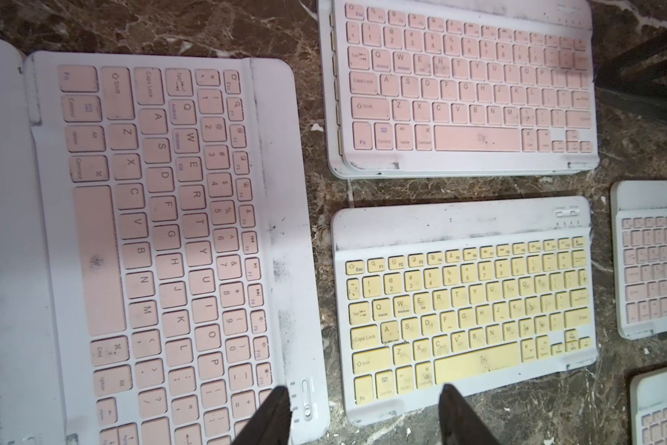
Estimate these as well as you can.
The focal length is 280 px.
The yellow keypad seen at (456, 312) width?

10.4 cm.

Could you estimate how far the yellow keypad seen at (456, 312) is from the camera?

23.4 cm.

